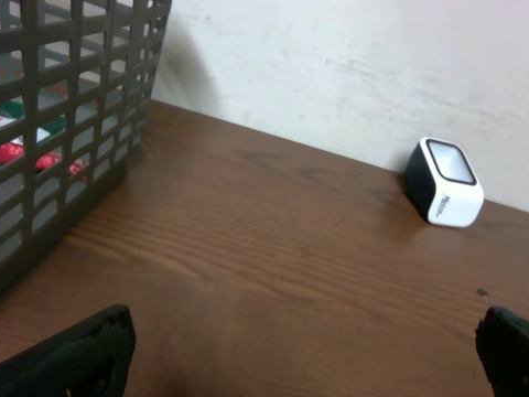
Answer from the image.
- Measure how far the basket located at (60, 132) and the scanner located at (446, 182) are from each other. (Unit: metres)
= 0.451
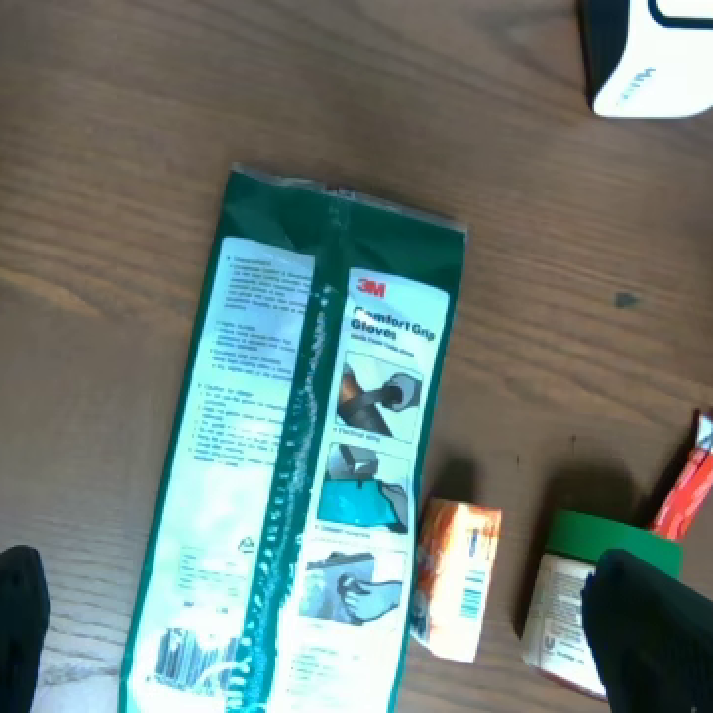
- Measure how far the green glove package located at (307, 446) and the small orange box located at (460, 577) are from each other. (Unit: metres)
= 0.099
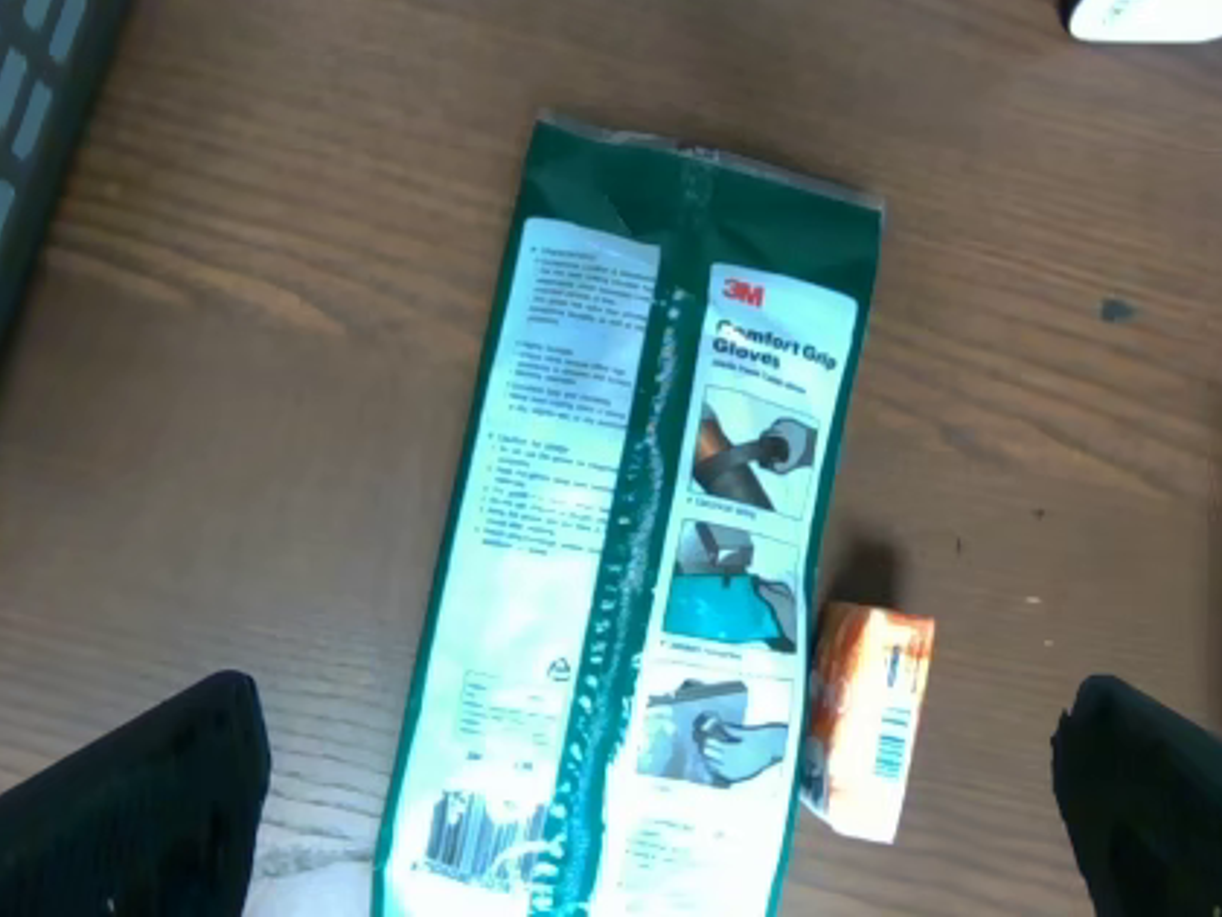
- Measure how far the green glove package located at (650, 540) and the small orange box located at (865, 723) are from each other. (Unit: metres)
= 0.095
